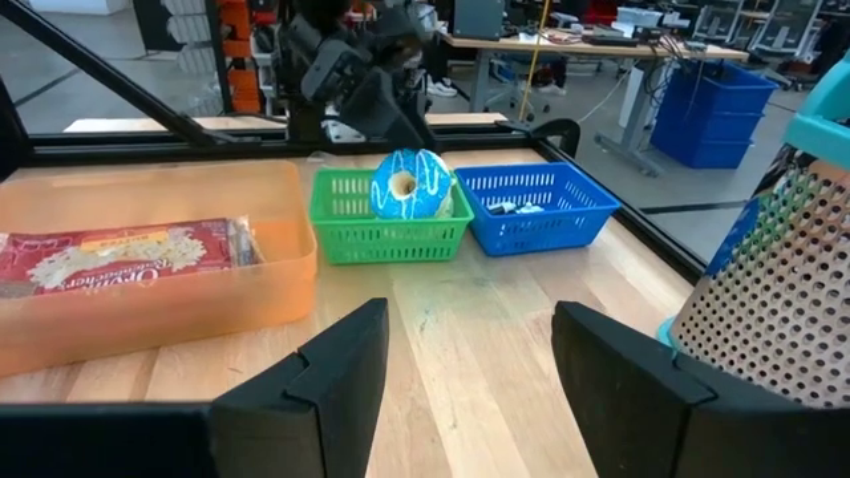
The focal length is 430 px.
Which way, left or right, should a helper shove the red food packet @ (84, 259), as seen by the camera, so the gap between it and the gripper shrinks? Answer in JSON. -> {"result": "right"}
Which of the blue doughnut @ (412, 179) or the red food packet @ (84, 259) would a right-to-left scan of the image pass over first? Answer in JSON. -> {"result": "the blue doughnut"}
